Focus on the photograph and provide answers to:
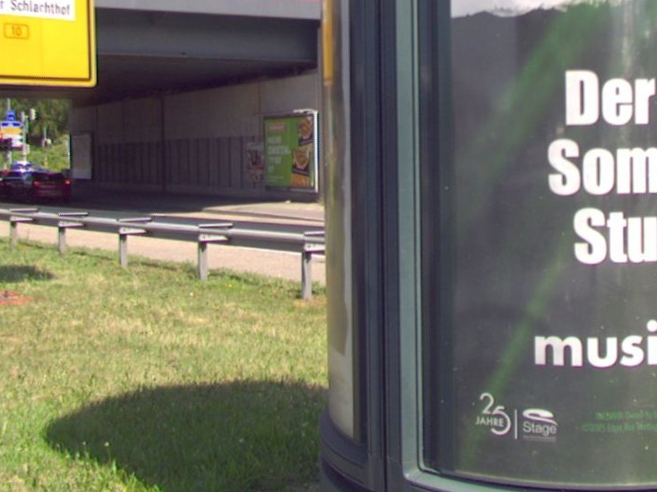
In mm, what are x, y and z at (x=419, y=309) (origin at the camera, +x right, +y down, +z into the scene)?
(901, 595, 9049)

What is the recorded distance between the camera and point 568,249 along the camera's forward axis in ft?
58.3

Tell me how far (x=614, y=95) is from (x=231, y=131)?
36.1 meters

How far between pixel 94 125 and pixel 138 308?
148 ft

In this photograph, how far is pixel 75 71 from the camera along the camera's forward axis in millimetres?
10769

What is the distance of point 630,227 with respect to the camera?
211cm

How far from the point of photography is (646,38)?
6.86ft

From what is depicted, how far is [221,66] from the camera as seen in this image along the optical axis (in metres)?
33.0

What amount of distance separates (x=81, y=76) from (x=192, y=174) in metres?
30.5

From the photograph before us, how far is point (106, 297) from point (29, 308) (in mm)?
1103

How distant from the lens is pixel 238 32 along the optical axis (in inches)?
1237

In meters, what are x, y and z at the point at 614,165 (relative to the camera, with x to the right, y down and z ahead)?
(0.67, -0.18, 2.10)

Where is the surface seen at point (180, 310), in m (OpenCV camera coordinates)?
(-1.39, 0.59, 8.95)

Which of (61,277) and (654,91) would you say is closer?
(654,91)

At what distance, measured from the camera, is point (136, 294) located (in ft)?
34.5

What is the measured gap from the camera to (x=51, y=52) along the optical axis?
10.6 metres

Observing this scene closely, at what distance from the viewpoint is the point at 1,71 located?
33.5 ft

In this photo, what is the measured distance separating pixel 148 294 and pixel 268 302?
1.63 meters

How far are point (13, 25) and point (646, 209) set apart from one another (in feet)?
31.1

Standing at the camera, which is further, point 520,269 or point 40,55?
point 40,55

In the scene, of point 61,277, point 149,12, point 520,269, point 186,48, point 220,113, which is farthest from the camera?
point 220,113

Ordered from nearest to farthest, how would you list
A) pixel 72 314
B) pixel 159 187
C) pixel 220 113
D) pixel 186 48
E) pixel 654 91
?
pixel 654 91 < pixel 72 314 < pixel 186 48 < pixel 220 113 < pixel 159 187

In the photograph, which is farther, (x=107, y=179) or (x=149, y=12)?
(x=107, y=179)
